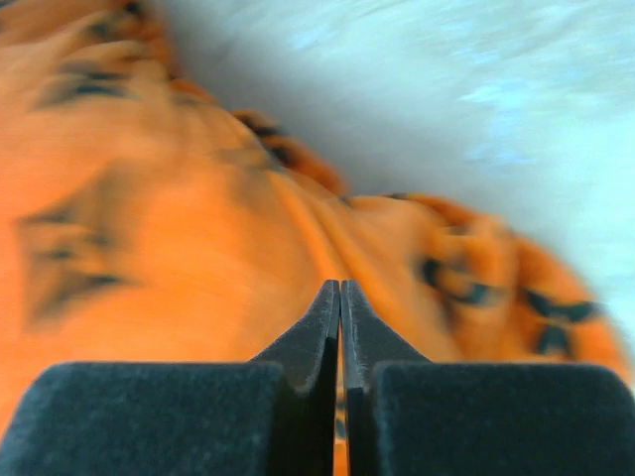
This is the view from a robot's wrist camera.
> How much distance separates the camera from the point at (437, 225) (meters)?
0.252 m
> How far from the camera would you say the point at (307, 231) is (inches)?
8.7 in
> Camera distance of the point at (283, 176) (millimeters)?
234 mm
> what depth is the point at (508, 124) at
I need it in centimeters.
25.0 cm
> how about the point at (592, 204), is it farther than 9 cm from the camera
yep
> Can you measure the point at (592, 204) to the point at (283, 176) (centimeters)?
17.2 cm
